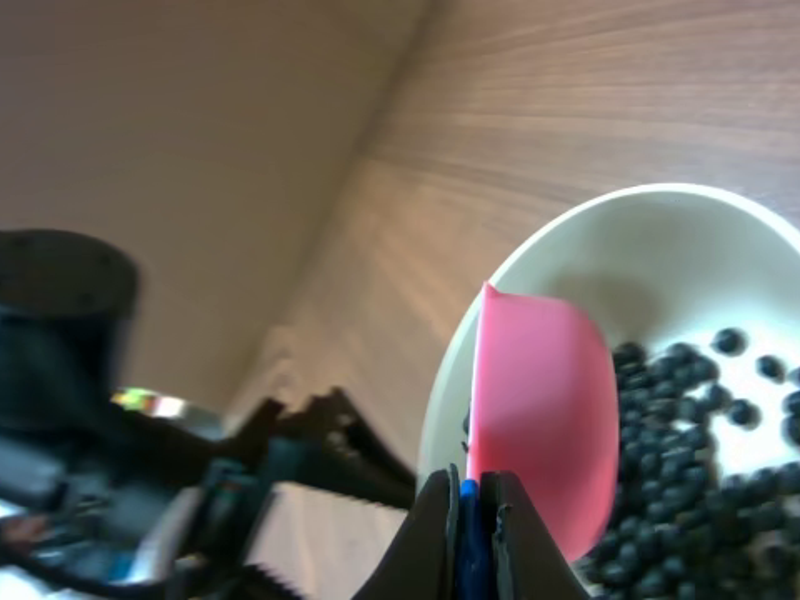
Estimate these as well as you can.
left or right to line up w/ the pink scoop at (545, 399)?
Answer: Right, I think.
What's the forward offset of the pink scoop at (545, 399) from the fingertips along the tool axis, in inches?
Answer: Approx. 1.0 inches.
